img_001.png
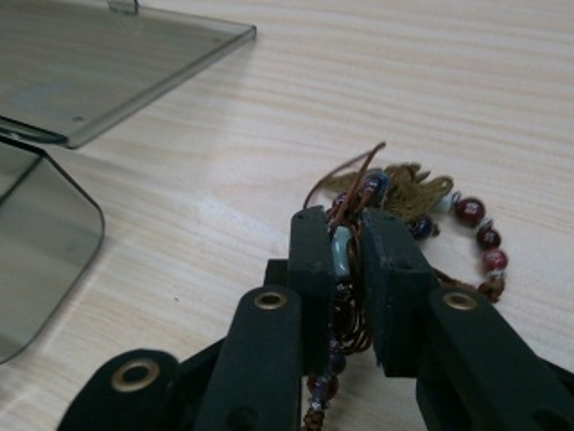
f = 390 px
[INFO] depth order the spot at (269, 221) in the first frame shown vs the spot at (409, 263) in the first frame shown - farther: spot at (269, 221) in the first frame shown
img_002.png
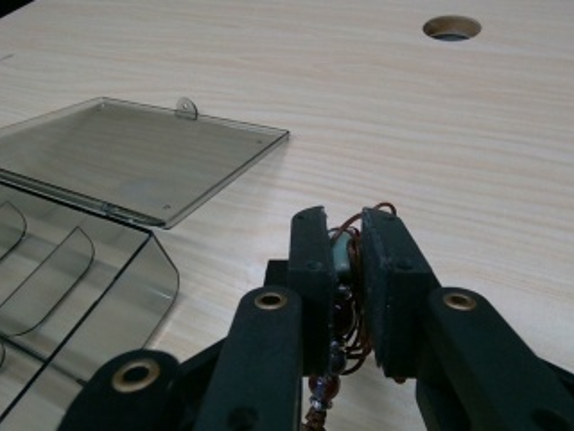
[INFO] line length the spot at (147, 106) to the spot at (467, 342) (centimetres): 32.1
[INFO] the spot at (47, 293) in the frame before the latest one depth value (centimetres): 14.4
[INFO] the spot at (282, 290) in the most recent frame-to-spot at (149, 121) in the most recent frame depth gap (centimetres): 23.4
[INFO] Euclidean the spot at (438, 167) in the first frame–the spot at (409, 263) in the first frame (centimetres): 8.5
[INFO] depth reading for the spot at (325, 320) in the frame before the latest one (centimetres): 7.9
